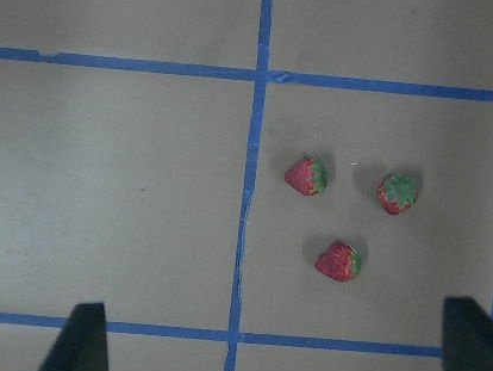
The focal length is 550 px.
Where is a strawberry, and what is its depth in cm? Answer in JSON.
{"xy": [305, 177], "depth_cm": 45.7}
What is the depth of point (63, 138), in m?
0.475
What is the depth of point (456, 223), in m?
0.489
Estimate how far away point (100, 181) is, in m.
0.480
